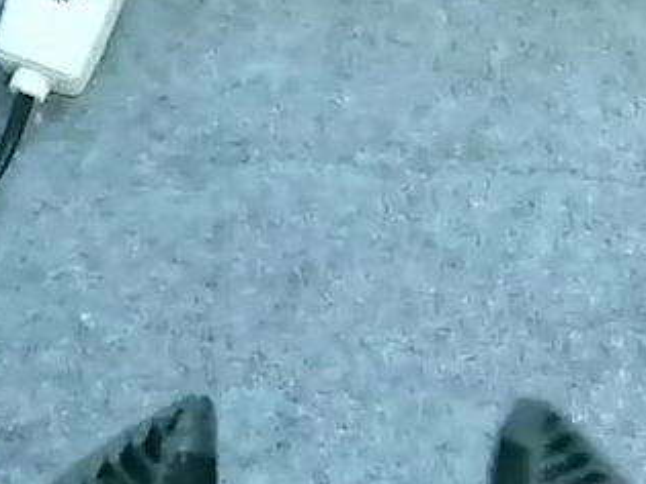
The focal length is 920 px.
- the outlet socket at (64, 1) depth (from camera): 0.278 m
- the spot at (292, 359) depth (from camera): 0.278 m
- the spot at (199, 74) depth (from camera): 0.300 m
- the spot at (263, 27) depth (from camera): 0.311 m
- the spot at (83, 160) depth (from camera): 0.282 m
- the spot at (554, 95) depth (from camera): 0.328 m
